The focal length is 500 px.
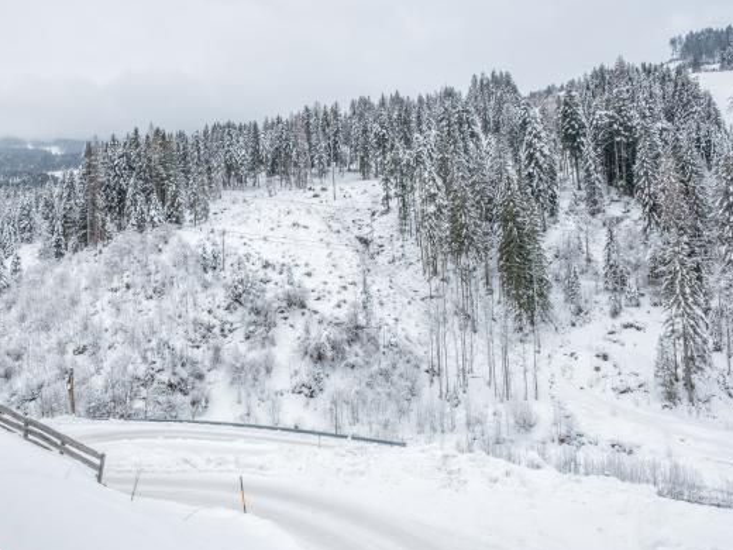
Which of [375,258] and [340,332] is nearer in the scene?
[340,332]

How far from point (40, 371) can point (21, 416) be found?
30627mm

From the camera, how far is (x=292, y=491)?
56.4 ft

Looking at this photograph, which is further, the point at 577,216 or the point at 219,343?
the point at 577,216

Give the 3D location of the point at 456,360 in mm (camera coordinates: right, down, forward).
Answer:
(8875, 8486, 50769)

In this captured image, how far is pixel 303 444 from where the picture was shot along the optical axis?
78.7ft

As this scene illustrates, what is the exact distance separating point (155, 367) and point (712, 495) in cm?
4001

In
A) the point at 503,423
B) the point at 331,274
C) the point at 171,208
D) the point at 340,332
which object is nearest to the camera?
the point at 503,423

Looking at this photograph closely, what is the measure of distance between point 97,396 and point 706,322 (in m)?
50.3

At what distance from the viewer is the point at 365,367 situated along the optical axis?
47863 millimetres

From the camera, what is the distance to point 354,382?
4582 cm

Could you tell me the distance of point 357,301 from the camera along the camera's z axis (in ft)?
181

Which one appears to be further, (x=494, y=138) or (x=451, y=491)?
(x=494, y=138)

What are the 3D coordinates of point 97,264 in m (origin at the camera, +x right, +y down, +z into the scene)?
(-33.70, -1.33, 62.24)

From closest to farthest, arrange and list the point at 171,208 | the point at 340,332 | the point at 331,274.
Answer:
the point at 340,332 → the point at 331,274 → the point at 171,208

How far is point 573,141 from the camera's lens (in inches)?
2960

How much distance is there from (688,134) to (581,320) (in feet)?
135

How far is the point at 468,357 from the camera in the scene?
172 ft

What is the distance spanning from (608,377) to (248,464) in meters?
38.2

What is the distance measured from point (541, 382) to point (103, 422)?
36907mm

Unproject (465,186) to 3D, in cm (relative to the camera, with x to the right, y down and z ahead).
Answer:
(1133, -1010, 5800)

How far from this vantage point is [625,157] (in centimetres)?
7210

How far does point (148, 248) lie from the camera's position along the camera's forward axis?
63021mm
